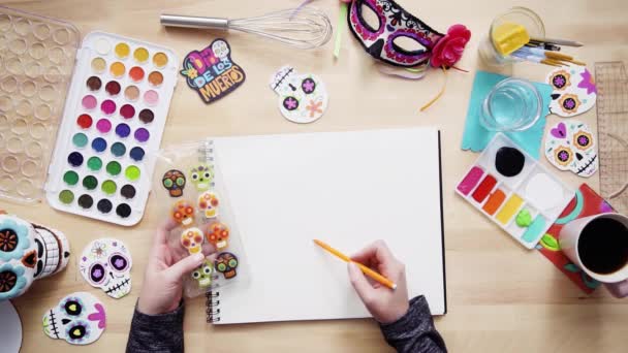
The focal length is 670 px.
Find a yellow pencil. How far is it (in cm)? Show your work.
Pixel: (358, 264)
Endpoints: (314, 239), (396, 288)
Apparent span = √((396 − 314)² + (288 − 239)²) = 96 px
True span ≈ 12.4 cm
Depth = focal length × true span / apparent span = 670 × 12.4 / 96 = 86.5 cm
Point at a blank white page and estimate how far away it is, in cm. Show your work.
Pixel: (330, 213)
Endpoints: (220, 289), (439, 182)
Apparent span = √((439 − 220)² + (289 − 182)²) = 244 px
True span ≈ 33.8 cm
Depth = focal length × true span / apparent span = 670 × 33.8 / 244 = 92.8 cm
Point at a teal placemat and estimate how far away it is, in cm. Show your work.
Pixel: (484, 135)
Endpoints: (468, 109), (544, 128)
Apparent span = √((544 − 468)² + (128 − 109)²) = 78 px
True span ≈ 10.9 cm
Depth = focal length × true span / apparent span = 670 × 10.9 / 78 = 93.6 cm
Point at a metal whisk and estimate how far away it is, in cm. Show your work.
Pixel: (268, 25)
Endpoints: (160, 19), (330, 29)
Apparent span = √((330 − 160)² + (29 − 19)²) = 170 px
True span ≈ 23.7 cm
Depth = focal length × true span / apparent span = 670 × 23.7 / 170 = 93.4 cm
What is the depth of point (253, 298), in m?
0.93
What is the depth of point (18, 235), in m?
0.82
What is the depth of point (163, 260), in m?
0.91
